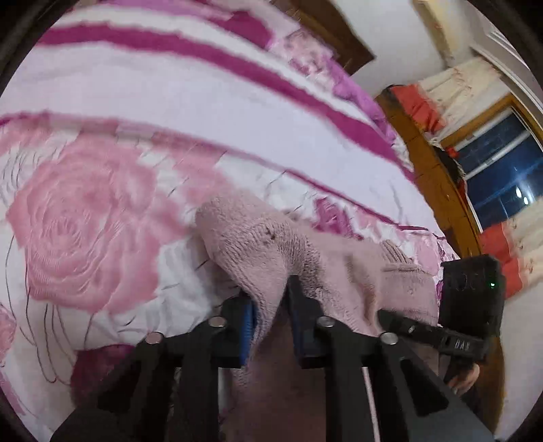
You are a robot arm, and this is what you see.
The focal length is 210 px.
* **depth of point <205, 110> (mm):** 165
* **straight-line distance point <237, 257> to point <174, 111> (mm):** 132
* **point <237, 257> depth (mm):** 106
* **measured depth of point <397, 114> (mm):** 1667
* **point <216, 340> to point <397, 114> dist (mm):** 2430
